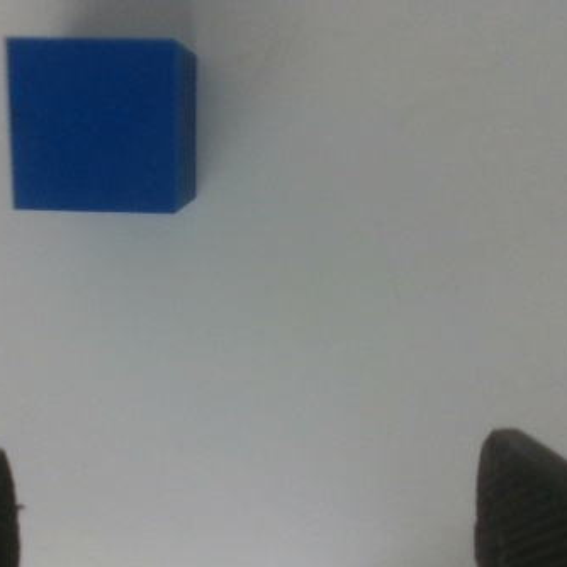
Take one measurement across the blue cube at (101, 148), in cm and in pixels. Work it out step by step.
Actual size ≈ 4.8 cm
Endpoints: (101, 38), (101, 211)
Size in pixels = 211 - 38 = 173 px
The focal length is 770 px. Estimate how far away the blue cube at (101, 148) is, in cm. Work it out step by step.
Distance from the camera = focal length * actual size / size in pixels = 770 * 4.8 / 173 = 21.4 cm
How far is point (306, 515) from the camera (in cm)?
29.5
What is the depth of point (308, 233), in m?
0.27
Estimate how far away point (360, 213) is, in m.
0.27
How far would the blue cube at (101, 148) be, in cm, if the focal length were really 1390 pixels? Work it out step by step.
Distance from the camera = focal length * actual size / size in pixels = 1390 * 4.8 / 173 = 38.6 cm
